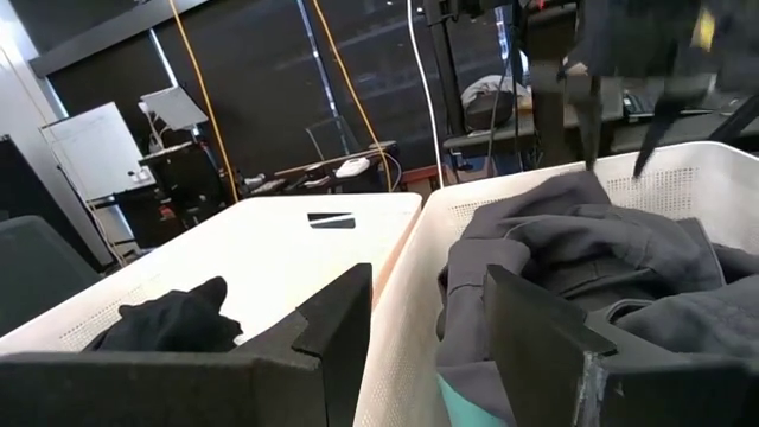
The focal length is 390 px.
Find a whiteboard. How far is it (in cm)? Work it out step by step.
Position in the image: (96, 150)
Edges: (77, 115), (117, 193)
Apparent size = √((117 - 77)² + (193 - 115)²) = 88 px
True size ≈ 74.4 cm
Depth = focal length × true size / apparent size = 390 × 74.4 / 88 = 329.7 cm
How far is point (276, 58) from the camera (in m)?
3.202
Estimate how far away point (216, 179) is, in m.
2.326
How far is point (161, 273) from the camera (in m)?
0.466
